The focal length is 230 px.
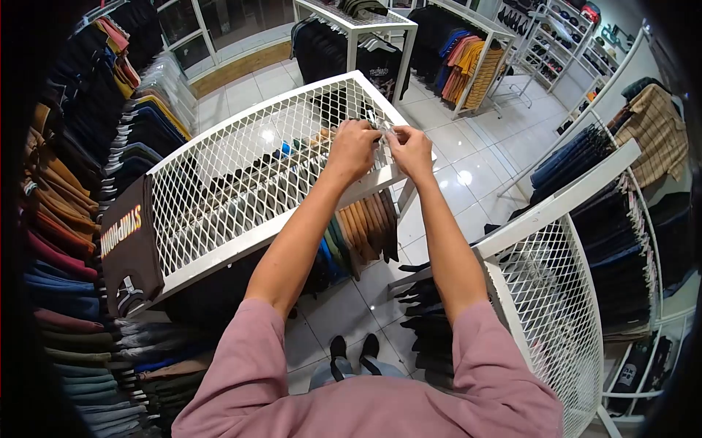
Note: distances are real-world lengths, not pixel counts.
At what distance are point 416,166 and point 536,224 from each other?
0.246 m

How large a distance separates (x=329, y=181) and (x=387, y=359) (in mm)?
1335

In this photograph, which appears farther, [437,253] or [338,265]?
[338,265]

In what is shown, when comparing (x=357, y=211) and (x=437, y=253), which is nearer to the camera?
(x=437, y=253)

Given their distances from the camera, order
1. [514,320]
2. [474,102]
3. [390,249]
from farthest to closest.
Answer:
[474,102]
[390,249]
[514,320]

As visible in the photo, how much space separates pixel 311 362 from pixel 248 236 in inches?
46.47

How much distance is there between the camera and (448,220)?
0.362m

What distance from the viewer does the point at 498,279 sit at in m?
0.391

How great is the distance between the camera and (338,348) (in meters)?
1.230

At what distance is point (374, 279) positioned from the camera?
1.431 metres

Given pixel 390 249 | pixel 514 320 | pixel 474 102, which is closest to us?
pixel 514 320

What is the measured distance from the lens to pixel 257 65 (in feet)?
7.050

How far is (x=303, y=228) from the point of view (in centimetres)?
31.5

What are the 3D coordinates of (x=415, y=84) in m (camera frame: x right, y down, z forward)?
(0.581, -1.513, 2.198)

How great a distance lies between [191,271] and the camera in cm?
36.1

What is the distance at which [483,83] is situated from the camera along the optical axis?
156.1cm

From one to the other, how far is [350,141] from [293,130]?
0.218 metres

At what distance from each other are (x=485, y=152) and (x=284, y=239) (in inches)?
87.78

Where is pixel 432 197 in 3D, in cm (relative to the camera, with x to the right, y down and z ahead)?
(11.7, -3.5, 37.2)

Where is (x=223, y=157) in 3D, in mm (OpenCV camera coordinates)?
(-351, -151, 469)

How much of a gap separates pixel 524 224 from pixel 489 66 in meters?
1.854

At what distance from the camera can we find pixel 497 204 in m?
1.721
